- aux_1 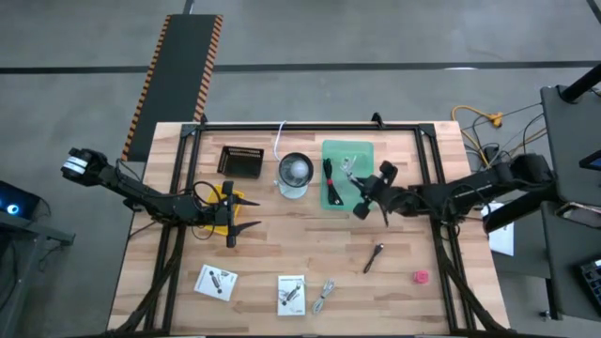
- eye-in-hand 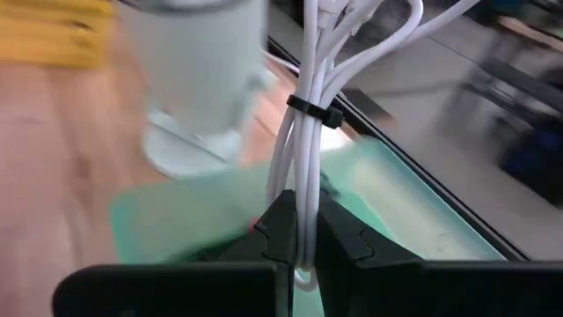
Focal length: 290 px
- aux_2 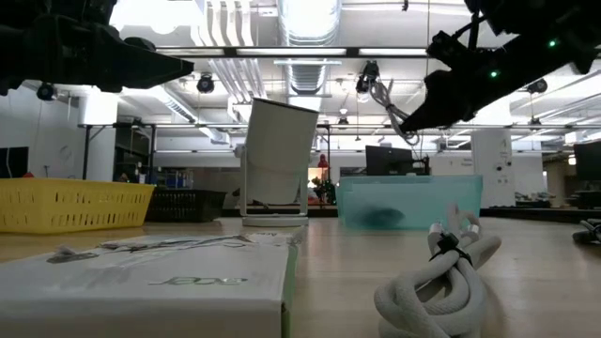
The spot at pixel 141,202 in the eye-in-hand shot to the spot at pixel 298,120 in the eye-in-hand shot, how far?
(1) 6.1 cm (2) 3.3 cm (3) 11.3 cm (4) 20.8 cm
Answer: 4
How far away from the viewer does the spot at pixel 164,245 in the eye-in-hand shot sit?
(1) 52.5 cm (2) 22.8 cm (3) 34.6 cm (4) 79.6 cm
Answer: 2
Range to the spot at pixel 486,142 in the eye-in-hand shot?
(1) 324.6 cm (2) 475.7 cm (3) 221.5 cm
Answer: 3
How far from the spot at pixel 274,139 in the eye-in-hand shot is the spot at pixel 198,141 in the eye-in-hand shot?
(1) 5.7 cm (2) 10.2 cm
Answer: 2
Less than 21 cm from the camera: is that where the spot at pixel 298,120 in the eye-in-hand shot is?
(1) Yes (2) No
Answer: 1
